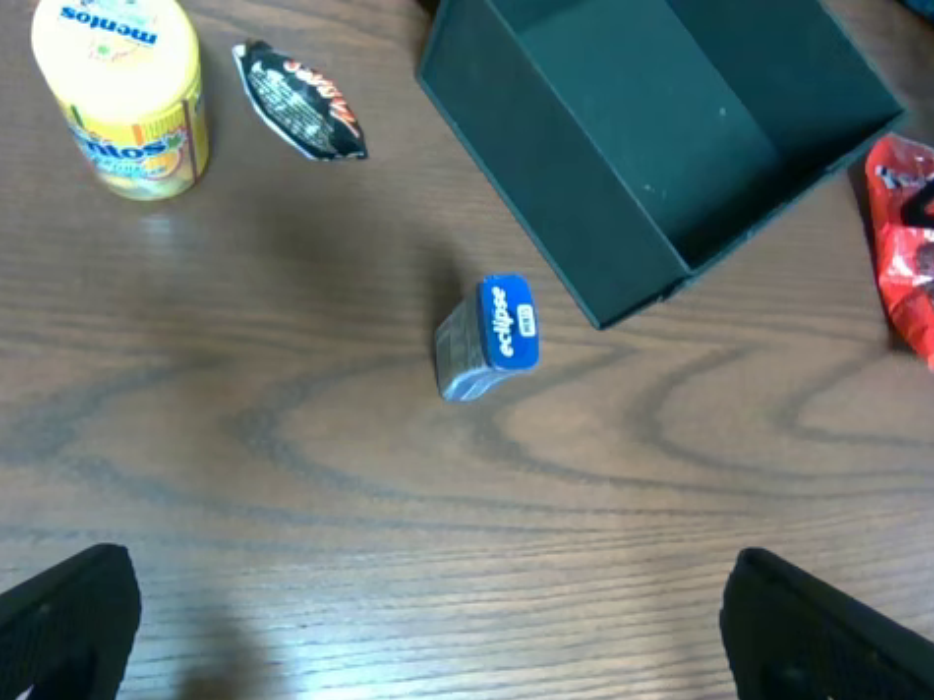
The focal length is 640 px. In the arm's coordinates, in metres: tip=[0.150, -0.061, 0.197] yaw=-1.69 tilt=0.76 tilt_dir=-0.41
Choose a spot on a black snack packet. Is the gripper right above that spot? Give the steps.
Black snack packet: pixel (295, 97)
Spot straight below the gripper: (299, 545)
Gap right in the picture ≈ -0.016 m
Gap up in the picture ≈ 0.219 m
Picture right, in the arm's axes = (cos(yaw), sin(yaw)) = (cos(-1.69), sin(-1.69)) = (-0.119, -0.993)
Picture up, in the arm's axes = (-sin(yaw), cos(yaw)) = (0.993, -0.119)
Move = gap right · picture right + gap up · picture up = -0.016 · (-0.119, -0.993) + 0.219 · (0.993, -0.119) = (0.219, -0.010) m
Target = tip + move = (0.150, -0.061) + (0.219, -0.010) = (0.369, -0.071) m
Length of the move = √(0.219² + (-0.010)²) = 0.219 m
Lined up (within 0.02 m)? 0.219 ≥ 0.02, so no
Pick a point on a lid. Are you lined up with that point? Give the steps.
Lid: pixel (113, 46)
Spot straight below the gripper: (299, 545)
Gap right in the picture ≈ -0.084 m
Gap up in the picture ≈ 0.172 m
Picture right, in the arm's axes = (cos(yaw), sin(yaw)) = (cos(-1.69), sin(-1.69)) = (-0.119, -0.993)
Picture up, in the arm's axes = (-sin(yaw), cos(yaw)) = (0.993, -0.119)
Move = gap right · picture right + gap up · picture up = -0.084 · (-0.119, -0.993) + 0.172 · (0.993, -0.119) = (0.181, 0.063) m
Target = tip + move = (0.150, -0.061) + (0.181, 0.063) = (0.331, 0.002) m
Length of the move = √(0.181² + 0.063²) = 0.192 m
Lined up (within 0.02 m)? 0.192 ≥ 0.02, so no
